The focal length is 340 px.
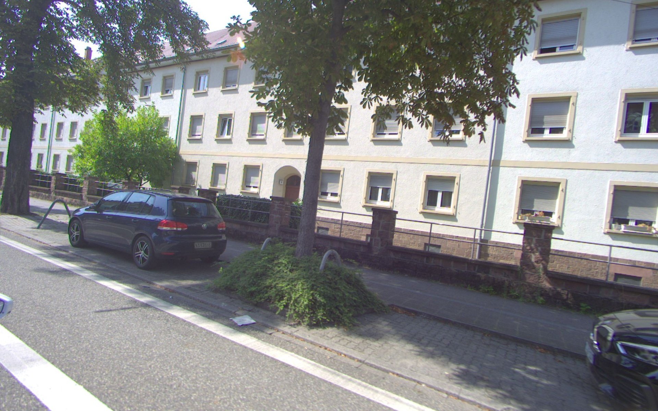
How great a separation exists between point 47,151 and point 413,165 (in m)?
37.0

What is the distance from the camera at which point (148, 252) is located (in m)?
6.45

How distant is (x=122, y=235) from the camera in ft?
22.3

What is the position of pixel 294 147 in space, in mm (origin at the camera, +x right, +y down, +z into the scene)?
(-1923, -3503, 18201)

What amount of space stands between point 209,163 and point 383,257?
52.9ft

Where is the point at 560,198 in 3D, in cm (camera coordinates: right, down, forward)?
(823, -56, 1212)

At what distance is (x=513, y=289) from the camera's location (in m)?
7.40

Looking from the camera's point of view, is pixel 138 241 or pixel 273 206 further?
pixel 273 206

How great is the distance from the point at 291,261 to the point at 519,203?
10716 mm

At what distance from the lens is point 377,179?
15.9 m

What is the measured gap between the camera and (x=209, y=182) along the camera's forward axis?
21399 mm

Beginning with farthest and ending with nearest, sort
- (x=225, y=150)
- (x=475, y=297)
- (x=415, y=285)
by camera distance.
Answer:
(x=225, y=150) > (x=415, y=285) > (x=475, y=297)

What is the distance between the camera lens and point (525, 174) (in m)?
12.7

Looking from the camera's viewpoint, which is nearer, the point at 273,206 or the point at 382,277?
the point at 382,277

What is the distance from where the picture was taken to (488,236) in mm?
13238

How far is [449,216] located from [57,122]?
3721cm

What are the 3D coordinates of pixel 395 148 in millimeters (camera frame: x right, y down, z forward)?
(2958, -2900, 15332)

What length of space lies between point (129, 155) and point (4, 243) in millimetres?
13799

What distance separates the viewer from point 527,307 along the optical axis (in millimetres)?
6729

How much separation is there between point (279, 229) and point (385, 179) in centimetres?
677

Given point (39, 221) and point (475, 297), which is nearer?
point (475, 297)

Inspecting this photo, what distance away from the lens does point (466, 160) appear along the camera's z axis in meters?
13.8

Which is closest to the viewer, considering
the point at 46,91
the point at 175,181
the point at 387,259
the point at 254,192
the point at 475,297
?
the point at 475,297
